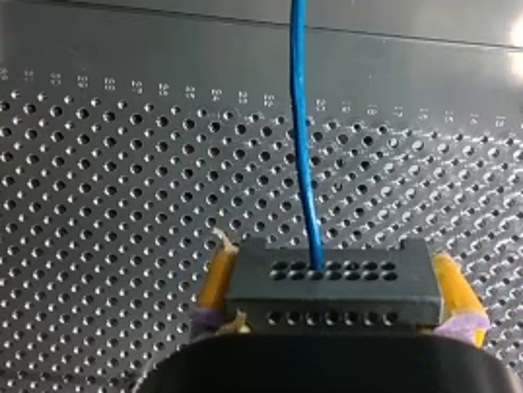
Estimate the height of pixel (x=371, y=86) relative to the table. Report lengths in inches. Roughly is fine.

~0 inches

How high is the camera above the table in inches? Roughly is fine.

~18 inches

